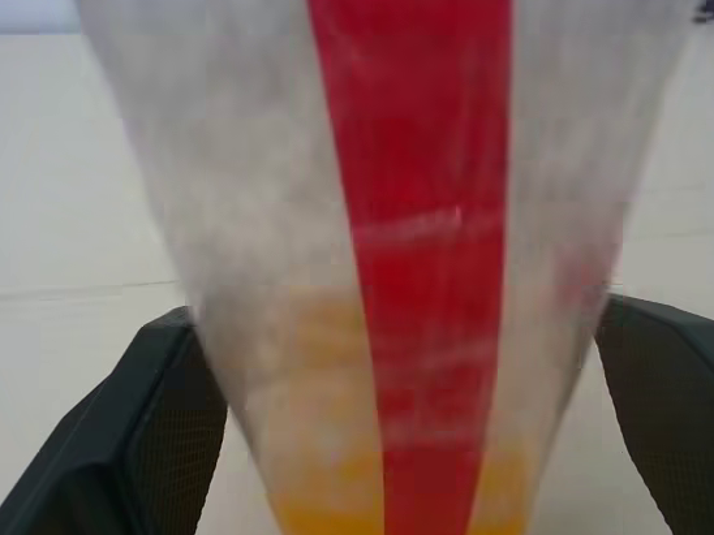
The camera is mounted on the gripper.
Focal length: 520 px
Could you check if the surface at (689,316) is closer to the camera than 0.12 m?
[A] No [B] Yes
[B]
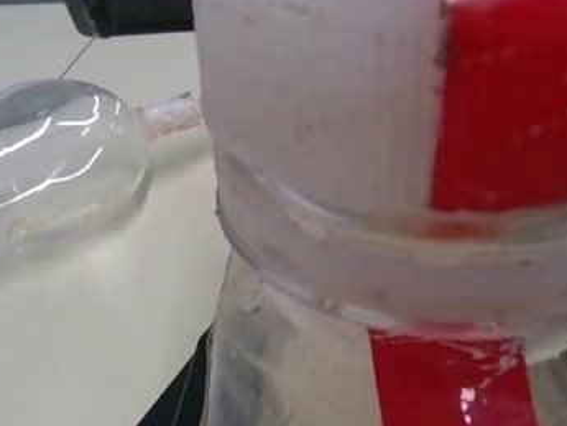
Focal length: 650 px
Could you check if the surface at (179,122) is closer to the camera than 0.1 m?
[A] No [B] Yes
[A]
